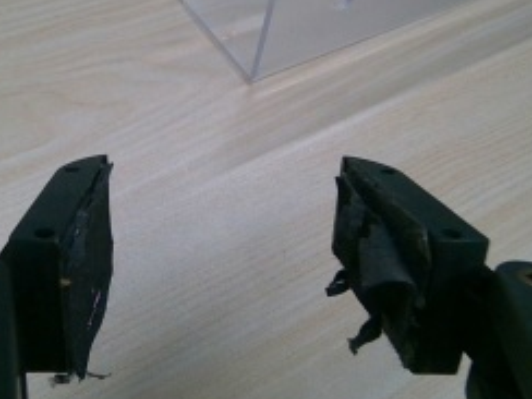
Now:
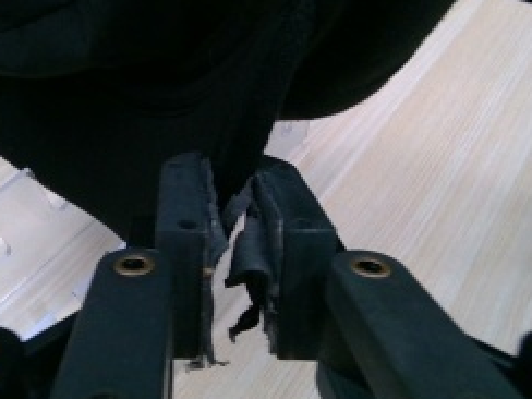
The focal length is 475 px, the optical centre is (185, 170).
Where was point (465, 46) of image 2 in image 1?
out of view
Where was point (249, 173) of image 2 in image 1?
on the gripper
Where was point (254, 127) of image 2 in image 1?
moved
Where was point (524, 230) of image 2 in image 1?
out of view
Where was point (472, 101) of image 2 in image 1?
out of view
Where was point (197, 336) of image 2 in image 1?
on the gripper
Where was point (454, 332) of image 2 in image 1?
on the gripper
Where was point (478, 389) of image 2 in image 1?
on the gripper
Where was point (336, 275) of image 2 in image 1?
on the gripper
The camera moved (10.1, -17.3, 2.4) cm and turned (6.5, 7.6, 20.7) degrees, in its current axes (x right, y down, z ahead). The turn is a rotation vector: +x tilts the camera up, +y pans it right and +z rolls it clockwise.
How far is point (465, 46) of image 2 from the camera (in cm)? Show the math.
Same point in image 1: out of view, so can't triangulate
Depth by eye: about 37.1 cm
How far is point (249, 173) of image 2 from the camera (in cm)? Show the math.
Same point in image 1: it moves with the camera, so can't triangulate
Depth by eye: about 10.1 cm
